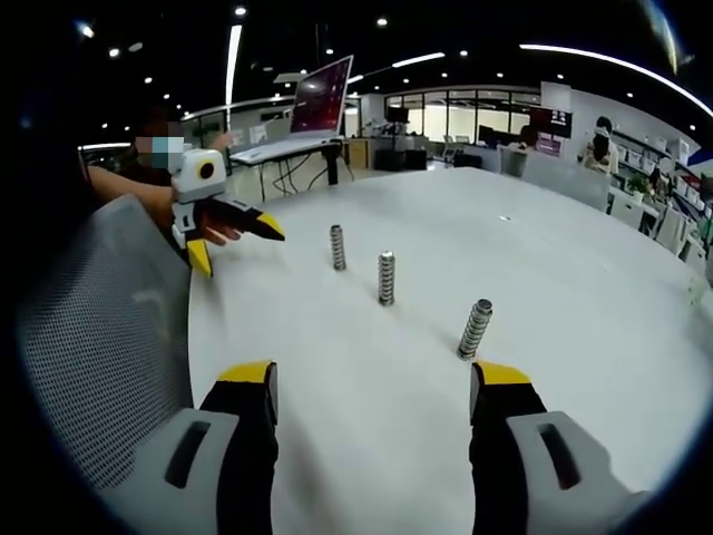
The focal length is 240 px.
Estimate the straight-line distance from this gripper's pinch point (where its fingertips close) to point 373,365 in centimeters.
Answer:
5.8

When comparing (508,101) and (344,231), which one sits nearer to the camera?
(344,231)

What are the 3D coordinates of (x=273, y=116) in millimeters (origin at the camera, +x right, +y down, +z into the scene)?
(-2228, -3547, 4617)

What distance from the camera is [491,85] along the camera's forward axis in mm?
3594

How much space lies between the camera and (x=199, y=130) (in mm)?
3884

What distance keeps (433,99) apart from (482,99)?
52.28 inches

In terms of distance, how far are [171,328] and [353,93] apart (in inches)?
268.78

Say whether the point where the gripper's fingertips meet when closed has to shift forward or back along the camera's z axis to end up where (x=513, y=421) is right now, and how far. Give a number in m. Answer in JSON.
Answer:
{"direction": "back", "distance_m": 0.073}

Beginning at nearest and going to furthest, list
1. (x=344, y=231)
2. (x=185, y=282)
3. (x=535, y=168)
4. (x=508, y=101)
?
(x=185, y=282) → (x=344, y=231) → (x=535, y=168) → (x=508, y=101)

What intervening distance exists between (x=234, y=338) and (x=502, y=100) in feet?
19.713

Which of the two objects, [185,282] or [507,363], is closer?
[507,363]

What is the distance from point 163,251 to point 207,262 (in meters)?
0.168

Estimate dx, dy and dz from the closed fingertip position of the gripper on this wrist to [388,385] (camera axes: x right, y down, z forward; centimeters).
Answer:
(1.3, 3.1, 3.7)

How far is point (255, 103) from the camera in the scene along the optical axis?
13.978 feet

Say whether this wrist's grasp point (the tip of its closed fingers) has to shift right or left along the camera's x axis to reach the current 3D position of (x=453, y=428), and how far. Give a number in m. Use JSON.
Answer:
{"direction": "right", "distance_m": 0.056}

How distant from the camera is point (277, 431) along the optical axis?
126 millimetres

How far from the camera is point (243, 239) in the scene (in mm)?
403

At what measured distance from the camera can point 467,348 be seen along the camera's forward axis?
0.171 m

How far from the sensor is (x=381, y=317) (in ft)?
0.745

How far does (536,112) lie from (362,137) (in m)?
3.945

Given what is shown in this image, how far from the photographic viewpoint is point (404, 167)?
16.662 ft

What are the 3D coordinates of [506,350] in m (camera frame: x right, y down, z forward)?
(0.127, 0.079, 0.177)

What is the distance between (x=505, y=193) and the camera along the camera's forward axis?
2.127 feet

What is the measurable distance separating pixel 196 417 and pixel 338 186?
71.8 centimetres

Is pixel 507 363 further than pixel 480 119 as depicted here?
No

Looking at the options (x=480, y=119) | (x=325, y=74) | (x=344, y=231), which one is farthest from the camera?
(x=480, y=119)

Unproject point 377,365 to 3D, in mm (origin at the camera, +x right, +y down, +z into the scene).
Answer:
(9, 82, 180)
